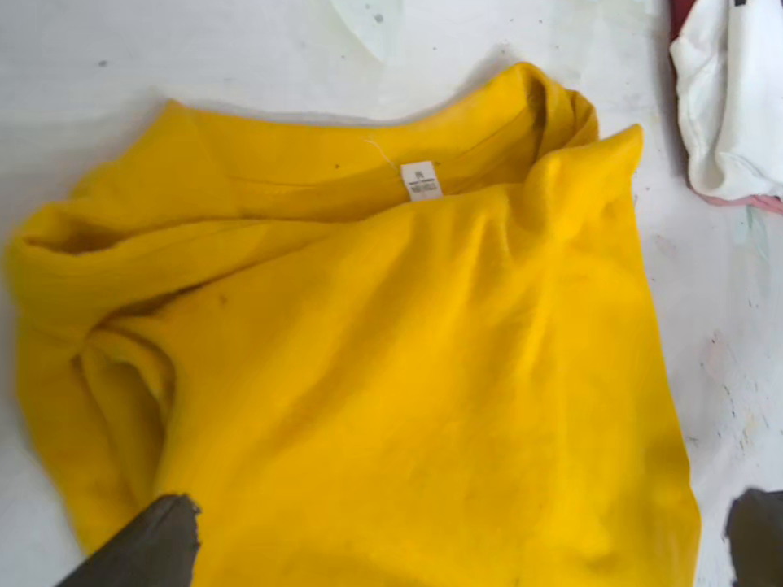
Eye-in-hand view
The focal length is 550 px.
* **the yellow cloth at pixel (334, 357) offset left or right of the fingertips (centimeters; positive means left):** 3.2
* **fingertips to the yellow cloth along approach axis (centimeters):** 4.8
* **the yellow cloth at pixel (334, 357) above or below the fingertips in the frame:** above
